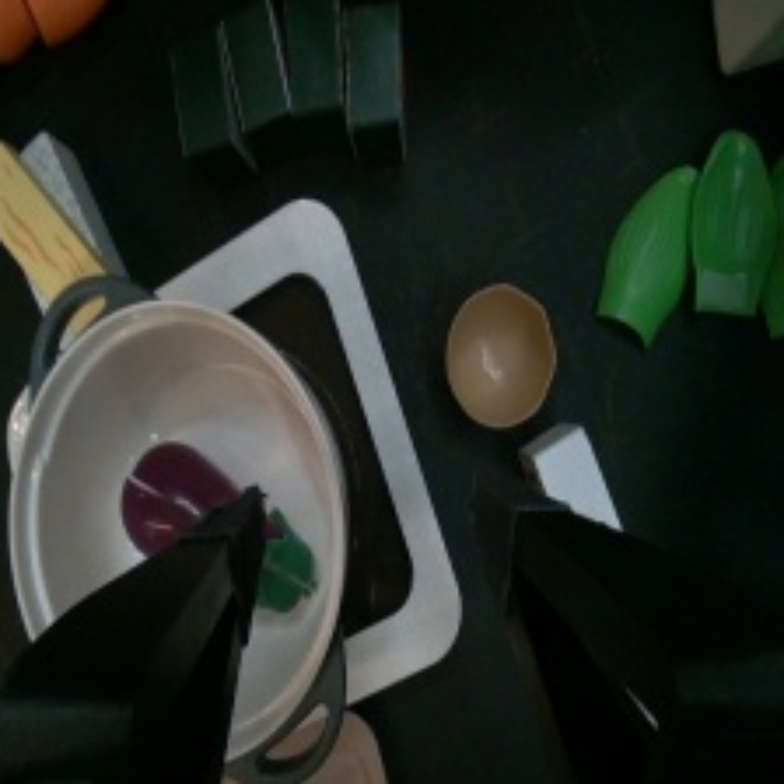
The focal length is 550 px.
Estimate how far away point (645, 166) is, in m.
0.22
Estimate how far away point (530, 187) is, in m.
0.23
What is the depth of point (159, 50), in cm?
24.7
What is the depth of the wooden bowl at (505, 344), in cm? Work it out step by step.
Real size ~ 4.0 cm
Opposite edges: (446, 357), (554, 357)
Apparent size = 554 - 446 = 108 px
Depth = focal length * real size / apparent size = 550 * 4.0 / 108 = 20.4 cm
